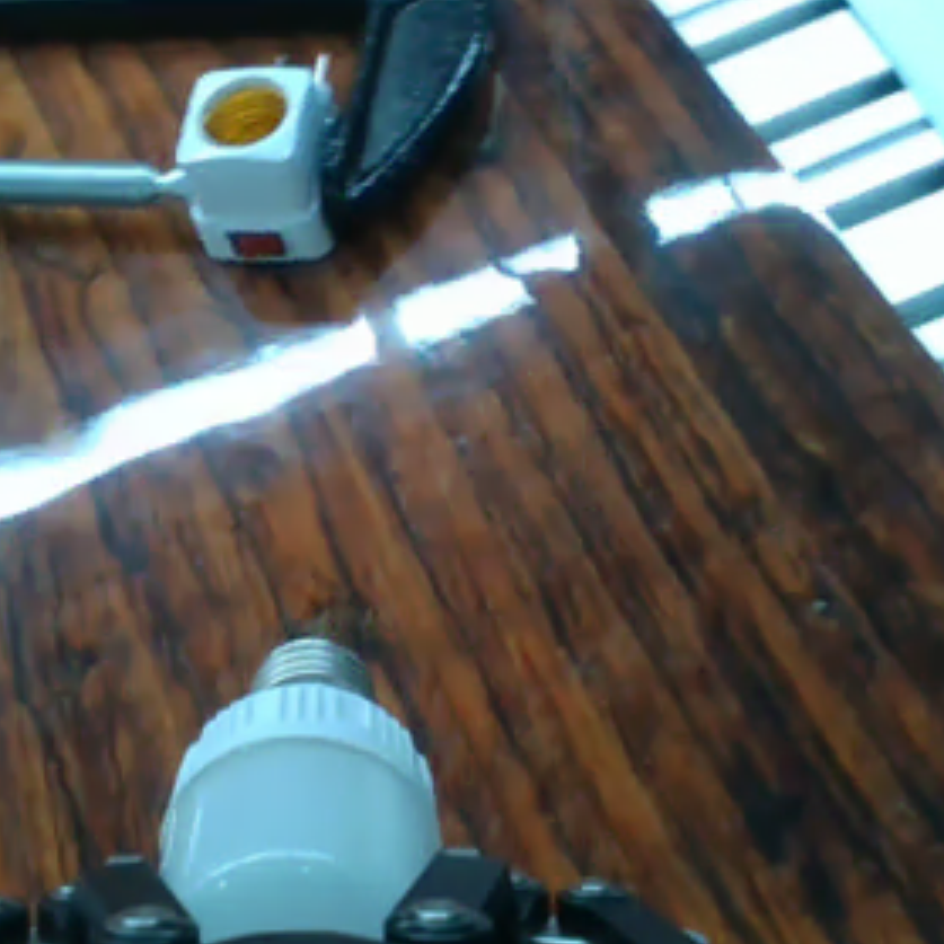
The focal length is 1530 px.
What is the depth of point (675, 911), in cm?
36.3
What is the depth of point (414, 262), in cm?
48.5
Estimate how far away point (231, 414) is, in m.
0.470
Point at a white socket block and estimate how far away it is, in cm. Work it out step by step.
Location: (248, 184)
Opposite edges: (252, 70), (256, 260)
Size in the image = sqrt((256 - 252)^2 + (260 - 70)^2) = 190 px
Physical size ≈ 5.9 cm
Depth = focal length * physical size / size in the image = 1530 * 5.9 / 190 = 47.5 cm
